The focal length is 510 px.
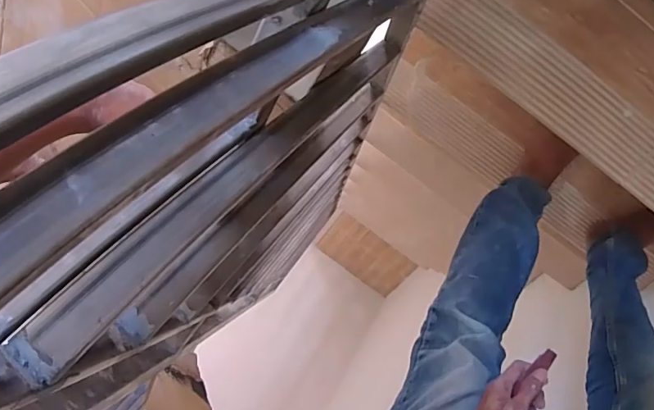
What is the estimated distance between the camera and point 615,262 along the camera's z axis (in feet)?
2.619

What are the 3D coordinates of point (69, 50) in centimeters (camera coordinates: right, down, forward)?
(-11.0, -5.8, 18.4)

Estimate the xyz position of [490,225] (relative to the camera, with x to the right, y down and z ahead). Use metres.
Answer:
(0.270, 0.039, 0.812)

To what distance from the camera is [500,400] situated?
52.1 cm

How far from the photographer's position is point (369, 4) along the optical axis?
0.420 metres

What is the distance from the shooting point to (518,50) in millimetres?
619

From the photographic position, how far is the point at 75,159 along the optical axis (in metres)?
0.193

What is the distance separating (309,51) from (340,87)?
0.251 metres

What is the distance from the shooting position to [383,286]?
4425mm

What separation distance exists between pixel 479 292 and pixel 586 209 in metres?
0.392

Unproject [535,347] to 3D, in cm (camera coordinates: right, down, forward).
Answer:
(52.4, 39.2, 120.7)

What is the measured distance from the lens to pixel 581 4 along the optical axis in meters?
0.541

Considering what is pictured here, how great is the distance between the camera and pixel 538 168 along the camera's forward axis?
89.6cm

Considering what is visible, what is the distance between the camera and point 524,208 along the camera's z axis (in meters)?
0.806
